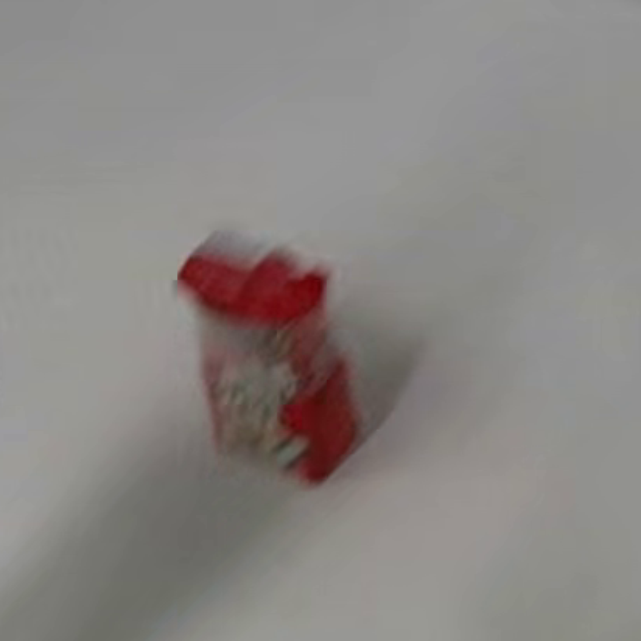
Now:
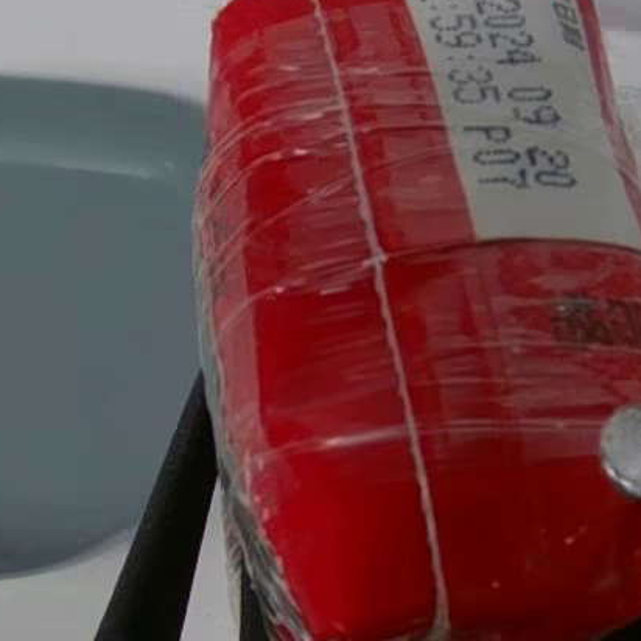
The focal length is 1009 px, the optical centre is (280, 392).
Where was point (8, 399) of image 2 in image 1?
out of view
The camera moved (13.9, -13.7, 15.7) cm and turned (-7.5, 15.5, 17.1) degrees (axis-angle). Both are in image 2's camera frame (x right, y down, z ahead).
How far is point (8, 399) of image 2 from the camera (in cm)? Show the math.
Match in image 1: out of view, so can't triangulate
Depth: about 26.5 cm
